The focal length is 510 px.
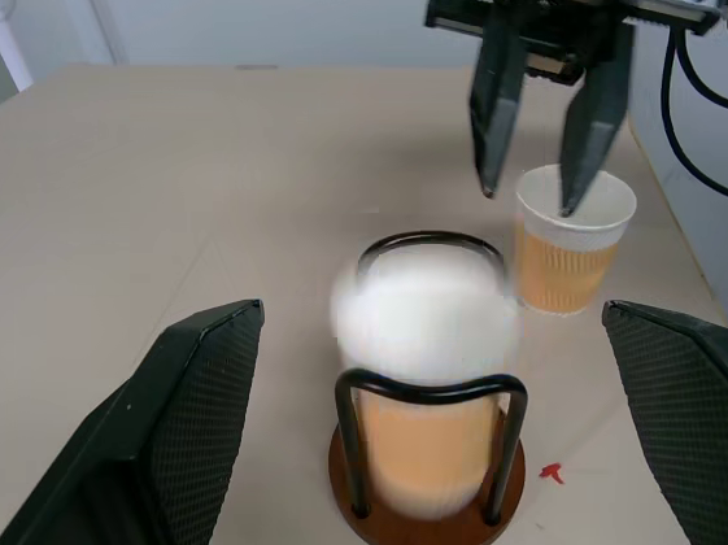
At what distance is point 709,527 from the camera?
68 millimetres

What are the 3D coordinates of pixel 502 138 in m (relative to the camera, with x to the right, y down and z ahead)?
(0.052, -0.051, 0.191)

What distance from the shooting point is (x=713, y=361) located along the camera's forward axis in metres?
0.069

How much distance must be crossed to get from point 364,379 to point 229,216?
0.323 m

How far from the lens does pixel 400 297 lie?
21.1cm

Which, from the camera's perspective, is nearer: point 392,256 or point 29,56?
point 392,256

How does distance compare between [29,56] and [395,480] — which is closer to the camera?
[395,480]

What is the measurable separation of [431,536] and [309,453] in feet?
0.266

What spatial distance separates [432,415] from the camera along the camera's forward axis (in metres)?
0.183

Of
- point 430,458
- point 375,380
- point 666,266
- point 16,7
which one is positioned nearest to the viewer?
point 375,380

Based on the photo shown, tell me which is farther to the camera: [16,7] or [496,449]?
[16,7]

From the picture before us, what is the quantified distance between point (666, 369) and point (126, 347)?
1.145ft

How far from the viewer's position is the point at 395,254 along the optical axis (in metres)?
0.216

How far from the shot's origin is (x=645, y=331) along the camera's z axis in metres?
0.086

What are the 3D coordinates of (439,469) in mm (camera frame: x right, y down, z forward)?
(33, 86, 220)

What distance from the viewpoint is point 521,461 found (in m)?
0.271

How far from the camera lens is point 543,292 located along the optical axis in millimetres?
340

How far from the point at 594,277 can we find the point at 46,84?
797mm

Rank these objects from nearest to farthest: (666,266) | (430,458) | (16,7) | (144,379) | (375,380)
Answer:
(144,379), (375,380), (430,458), (666,266), (16,7)

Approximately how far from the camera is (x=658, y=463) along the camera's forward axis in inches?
3.23

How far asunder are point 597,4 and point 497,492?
20.9 cm

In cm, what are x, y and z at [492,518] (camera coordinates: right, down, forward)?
(6.2, 11.8, 24.0)

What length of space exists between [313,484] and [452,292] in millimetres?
139
